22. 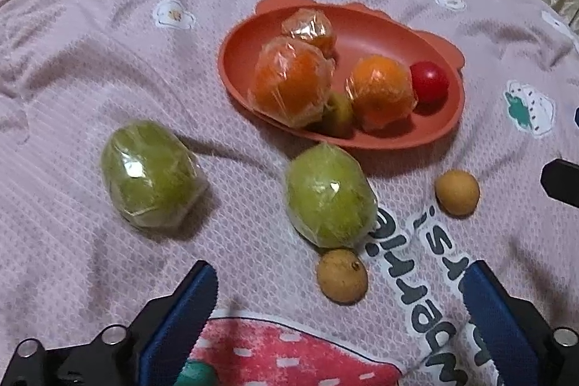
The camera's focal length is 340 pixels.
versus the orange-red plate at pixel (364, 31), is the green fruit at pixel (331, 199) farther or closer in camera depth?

closer

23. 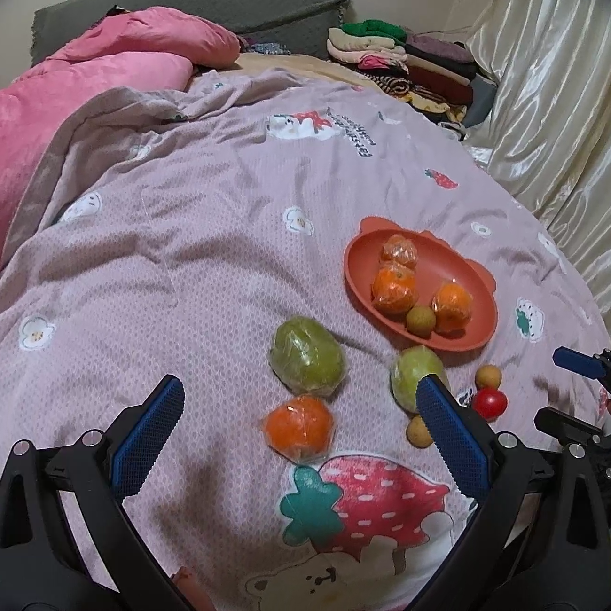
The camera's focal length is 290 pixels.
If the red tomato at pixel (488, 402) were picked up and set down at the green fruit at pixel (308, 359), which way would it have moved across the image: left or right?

left

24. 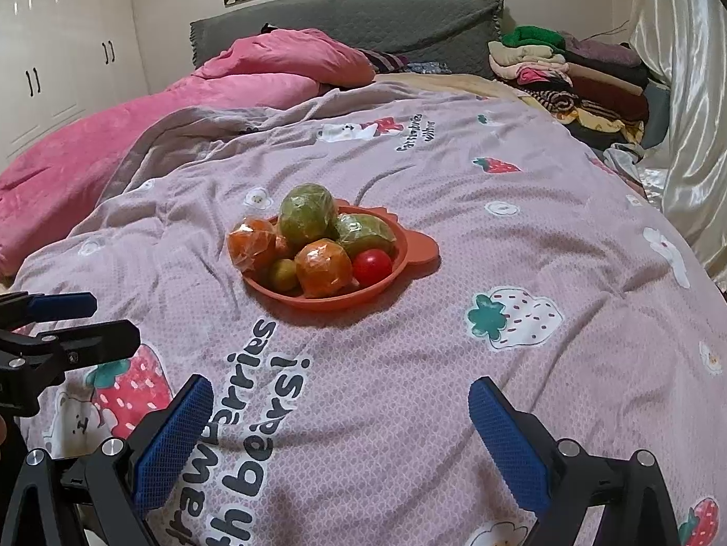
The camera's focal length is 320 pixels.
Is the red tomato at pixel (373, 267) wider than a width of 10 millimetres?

yes

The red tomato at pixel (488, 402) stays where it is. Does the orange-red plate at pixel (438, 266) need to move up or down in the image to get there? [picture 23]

down

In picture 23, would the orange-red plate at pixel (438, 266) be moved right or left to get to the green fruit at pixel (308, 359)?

left

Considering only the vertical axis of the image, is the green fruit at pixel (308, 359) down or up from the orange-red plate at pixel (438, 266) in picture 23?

down

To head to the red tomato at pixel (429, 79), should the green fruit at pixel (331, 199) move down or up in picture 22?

up

